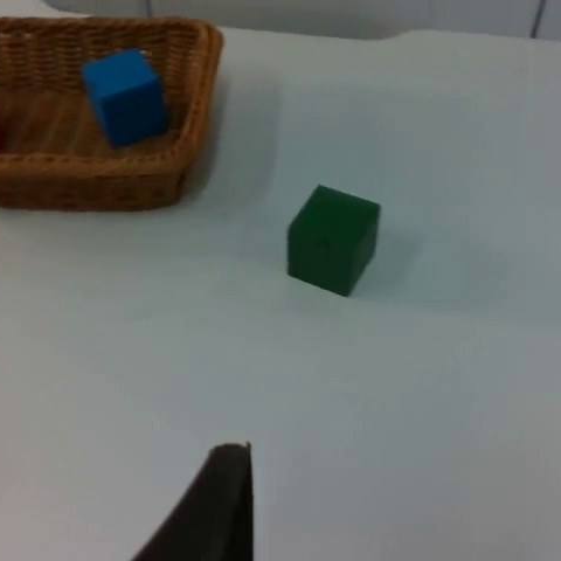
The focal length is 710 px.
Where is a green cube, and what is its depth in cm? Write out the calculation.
Position in the image: (333, 233)
Opposite edges: (316, 285), (346, 194)
Apparent size = sqrt((346 - 316)^2 + (285 - 194)^2) = 96 px
Physical size ≈ 6.6 cm
Distance = focal length * physical size / apparent size = 710 * 6.6 / 96 = 48.8 cm
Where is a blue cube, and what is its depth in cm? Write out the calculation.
Position in the image: (123, 87)
Opposite edges: (93, 108), (161, 85)
Apparent size = sqrt((161 - 93)^2 + (108 - 85)^2) = 72 px
Physical size ≈ 5.7 cm
Distance = focal length * physical size / apparent size = 710 * 5.7 / 72 = 56.2 cm
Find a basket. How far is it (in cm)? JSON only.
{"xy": [57, 164], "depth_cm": 49.9}
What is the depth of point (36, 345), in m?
0.476
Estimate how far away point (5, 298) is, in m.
0.502
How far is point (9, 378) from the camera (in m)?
0.460
